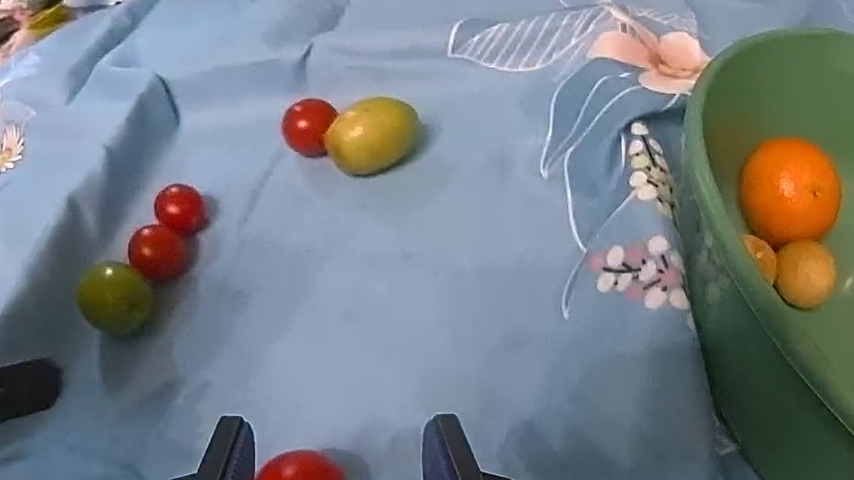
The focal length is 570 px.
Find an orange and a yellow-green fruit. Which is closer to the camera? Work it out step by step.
Orange: pixel (787, 185), depth ~ 16.5 cm
Yellow-green fruit: pixel (374, 134), depth ~ 25.8 cm
Compare the depths: 16.5 < 25.8
Closer to the camera: orange
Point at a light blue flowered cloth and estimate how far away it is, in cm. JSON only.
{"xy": [503, 280], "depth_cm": 21.5}
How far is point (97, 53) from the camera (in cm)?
44.7
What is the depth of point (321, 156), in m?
0.293
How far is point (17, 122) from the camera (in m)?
0.404
